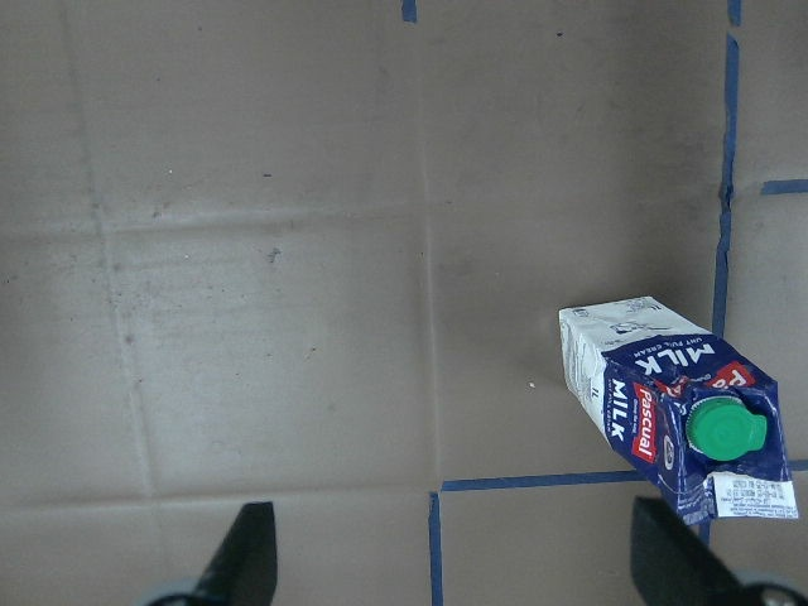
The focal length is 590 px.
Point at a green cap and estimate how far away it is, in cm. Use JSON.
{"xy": [722, 429], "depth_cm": 28.9}
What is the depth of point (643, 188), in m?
0.445
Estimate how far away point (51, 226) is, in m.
0.450
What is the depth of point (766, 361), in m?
0.477
